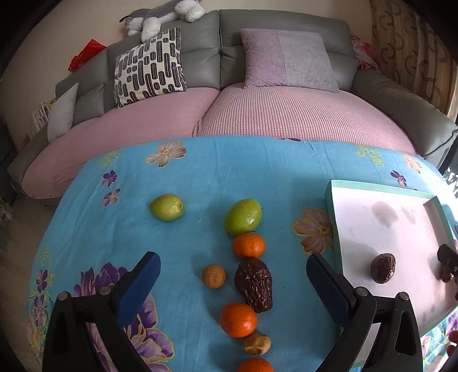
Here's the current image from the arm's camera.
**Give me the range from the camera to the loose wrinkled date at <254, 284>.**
14.8cm, roughly.

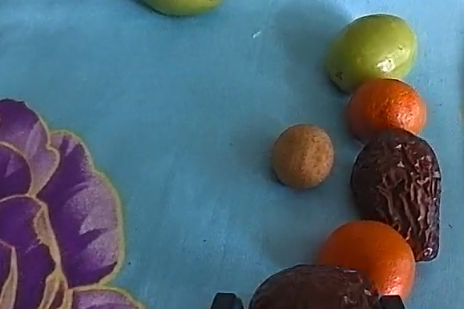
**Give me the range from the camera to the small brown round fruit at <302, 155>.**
19.1cm, roughly.

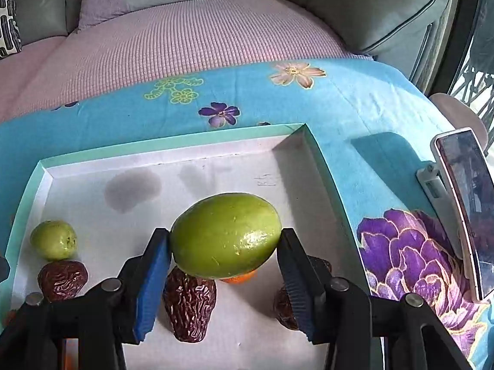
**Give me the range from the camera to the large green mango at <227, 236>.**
10.3cm, roughly.

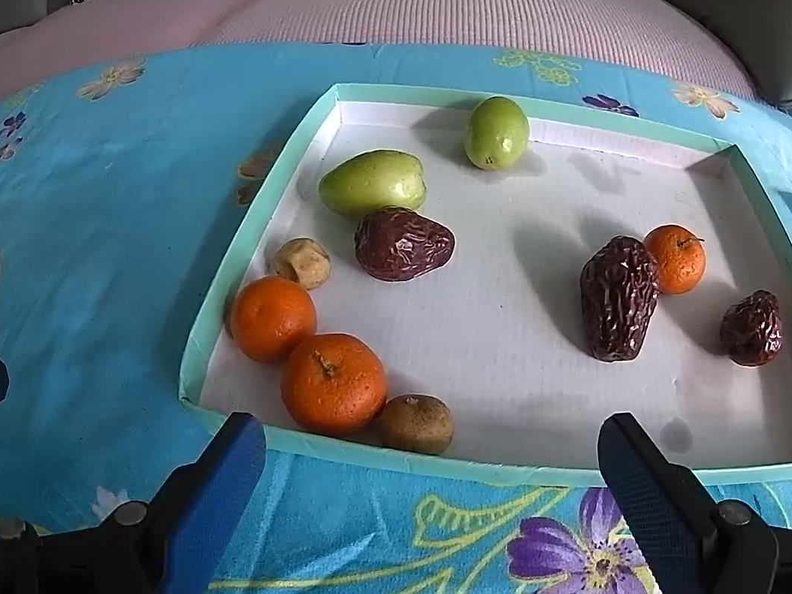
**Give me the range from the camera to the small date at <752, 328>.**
17.5cm, roughly.

